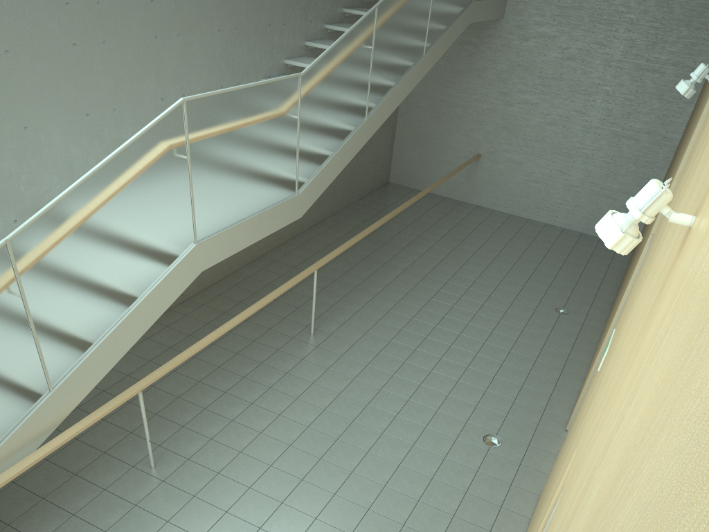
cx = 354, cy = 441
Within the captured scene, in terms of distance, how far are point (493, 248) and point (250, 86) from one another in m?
5.79

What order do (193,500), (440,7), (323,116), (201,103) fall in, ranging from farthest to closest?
(440,7) > (323,116) > (193,500) > (201,103)

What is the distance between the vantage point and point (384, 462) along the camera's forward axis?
17.6 feet

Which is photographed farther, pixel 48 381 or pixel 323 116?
pixel 323 116

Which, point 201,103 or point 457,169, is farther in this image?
point 457,169

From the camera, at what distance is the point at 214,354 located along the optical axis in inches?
253

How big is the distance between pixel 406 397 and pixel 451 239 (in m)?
4.55

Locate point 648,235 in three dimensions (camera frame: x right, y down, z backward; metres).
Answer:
(2.51, -1.77, -5.03)

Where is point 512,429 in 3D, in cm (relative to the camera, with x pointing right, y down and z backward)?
(159, -13, -593)

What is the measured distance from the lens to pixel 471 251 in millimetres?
9287

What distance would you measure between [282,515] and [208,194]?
2.58 metres

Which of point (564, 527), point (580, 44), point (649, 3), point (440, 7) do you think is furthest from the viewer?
point (580, 44)

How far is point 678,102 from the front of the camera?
28.8 feet

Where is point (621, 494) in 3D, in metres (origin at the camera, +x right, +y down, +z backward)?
(0.39, 0.08, -0.85)

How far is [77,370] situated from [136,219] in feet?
3.64

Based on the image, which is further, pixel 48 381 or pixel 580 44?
pixel 580 44

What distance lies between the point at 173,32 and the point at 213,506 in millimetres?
4544

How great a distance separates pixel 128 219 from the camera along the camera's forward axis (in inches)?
155

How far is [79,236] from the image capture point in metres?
3.65

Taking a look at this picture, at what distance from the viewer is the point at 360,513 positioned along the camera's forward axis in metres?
4.87

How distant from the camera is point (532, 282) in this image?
28.3 feet

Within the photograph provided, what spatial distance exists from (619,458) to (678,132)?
10263mm

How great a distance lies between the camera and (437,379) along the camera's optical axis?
6.48 m
